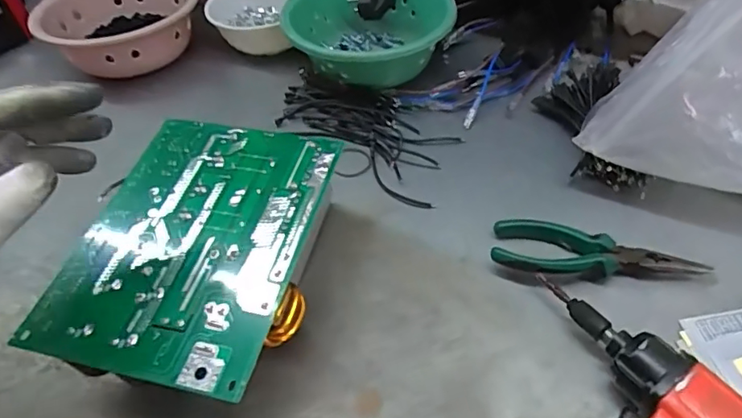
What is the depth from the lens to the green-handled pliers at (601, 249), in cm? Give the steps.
Edge pixels: (492, 247), (712, 268)
Actual size parallel to the image plane ≈ 16.9 cm
Size in the image = √((712 - 492)² + (268 - 247)²) = 221 px
Focal length ≈ 530 px
Depth = focal length × actual size / size in the image = 530 × 16.9 / 221 = 40.5 cm
